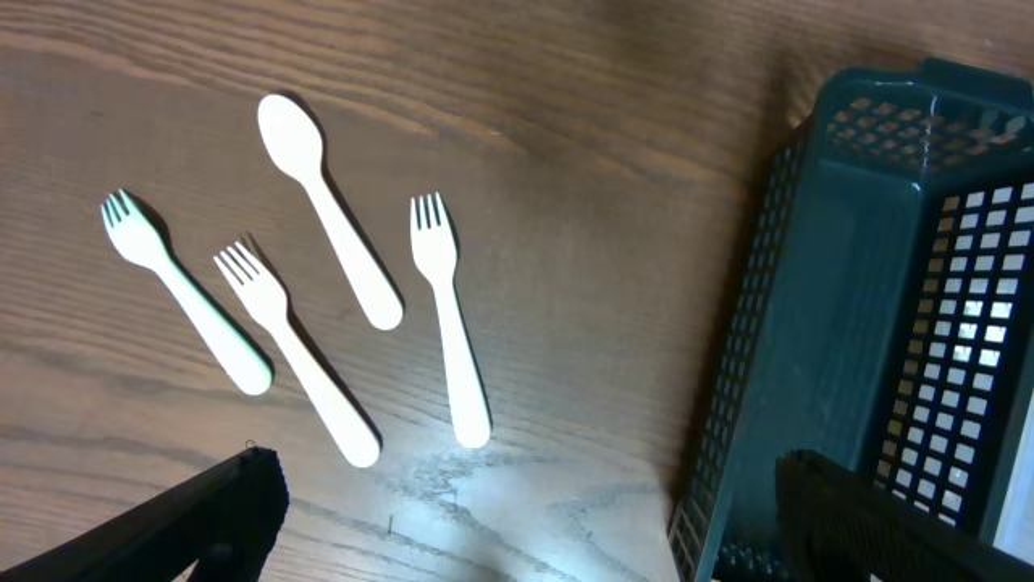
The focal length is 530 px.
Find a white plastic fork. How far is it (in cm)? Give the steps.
Position in the image: (437, 256)
Edge pixels: (424, 195), (472, 446)
Size in the image = sqrt((472 - 424)**2 + (446 - 195)**2) = 256 px
Real size ~ 16.0 cm
Distance = focal length * real size / size in the image = 530 * 16.0 / 256 = 33.1 cm
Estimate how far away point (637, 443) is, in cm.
33.0
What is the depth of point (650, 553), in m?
0.330
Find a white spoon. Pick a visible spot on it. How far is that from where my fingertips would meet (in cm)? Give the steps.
Where the fingertips would meet: at (516, 477), depth ~ 9.5 cm
White spoon: at (293, 138), depth ~ 32.5 cm
Ahead = object depth - fingertip depth = 32.5 - 9.5 = 23.0 cm
Right of the fingertips ~ -14.1 cm
Down from the fingertips ~ -12.9 cm
Total distance = sqrt(ahead**2 + right**2 + down**2) = sqrt(23.0**2 + (-14.1)**2 + (-12.9)**2) = 29.9 cm
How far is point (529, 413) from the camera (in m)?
0.331
